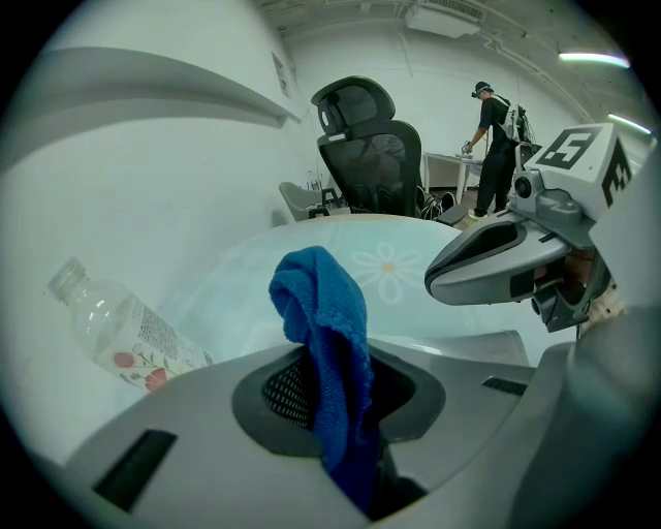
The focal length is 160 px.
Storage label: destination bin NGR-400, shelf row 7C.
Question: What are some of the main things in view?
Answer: Bottle, cloth, office chair, tables, person, robotic gripper

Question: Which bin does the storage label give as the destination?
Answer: The label gives bin NGR-400 as the destination.

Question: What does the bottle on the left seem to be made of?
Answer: Clear plastic

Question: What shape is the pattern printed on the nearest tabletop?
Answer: It is shaped like a flower with rounded petals.

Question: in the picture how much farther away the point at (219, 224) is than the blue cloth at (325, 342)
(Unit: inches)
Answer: 22.2 inches

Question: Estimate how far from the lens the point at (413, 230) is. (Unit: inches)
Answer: 14.2 inches

